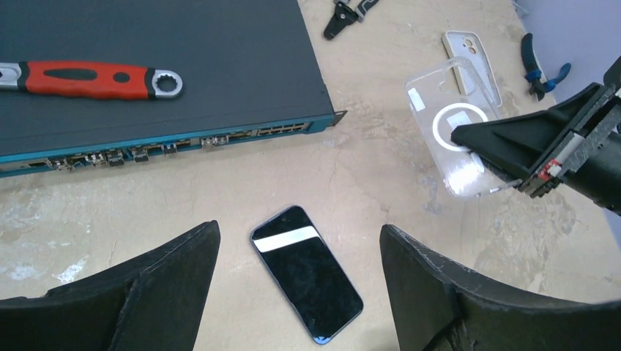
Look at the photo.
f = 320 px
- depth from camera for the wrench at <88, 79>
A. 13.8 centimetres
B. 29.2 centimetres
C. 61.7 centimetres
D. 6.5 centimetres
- B
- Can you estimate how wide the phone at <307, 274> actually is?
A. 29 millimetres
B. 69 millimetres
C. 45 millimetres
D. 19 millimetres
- B
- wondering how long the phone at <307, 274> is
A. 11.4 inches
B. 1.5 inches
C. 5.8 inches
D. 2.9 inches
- C
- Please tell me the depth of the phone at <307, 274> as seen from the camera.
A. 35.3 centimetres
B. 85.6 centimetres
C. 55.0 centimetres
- A
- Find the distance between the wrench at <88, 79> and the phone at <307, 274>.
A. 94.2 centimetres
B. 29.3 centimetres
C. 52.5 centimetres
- B
